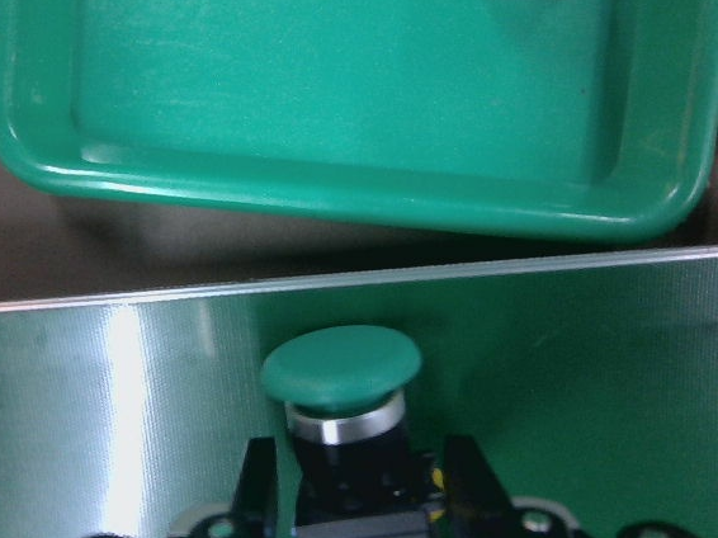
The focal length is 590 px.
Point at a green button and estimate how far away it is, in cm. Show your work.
Pixel: (335, 371)
Edge pixels: (261, 376), (420, 364)
Span in the image = √((420 − 261)² + (376 − 364)²) = 159 px
True span ≈ 4.0 cm
Distance = focal length × true span ÷ span in the image = 590 × 4.0 ÷ 159 = 14.8 cm
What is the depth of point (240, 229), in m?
0.231
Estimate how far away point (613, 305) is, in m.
0.160
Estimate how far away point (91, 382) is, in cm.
16.4
